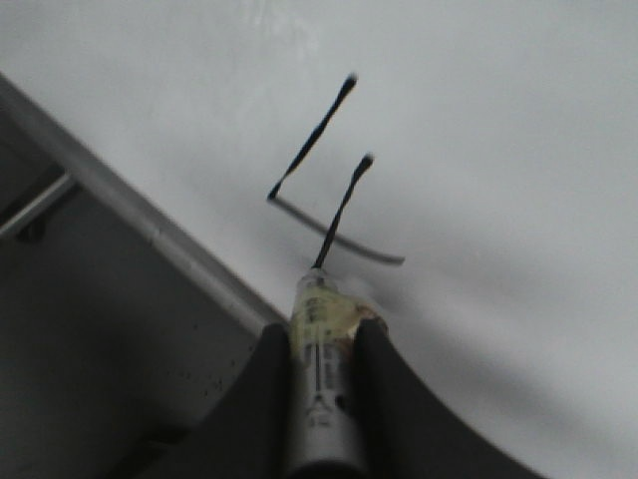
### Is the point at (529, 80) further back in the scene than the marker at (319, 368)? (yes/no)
yes

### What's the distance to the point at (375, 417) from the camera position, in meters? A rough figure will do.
0.08m

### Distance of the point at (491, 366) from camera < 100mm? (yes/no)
no

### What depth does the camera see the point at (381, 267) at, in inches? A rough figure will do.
7in

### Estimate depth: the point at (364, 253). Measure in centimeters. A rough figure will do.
18cm

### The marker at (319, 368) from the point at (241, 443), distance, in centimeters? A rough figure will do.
3cm

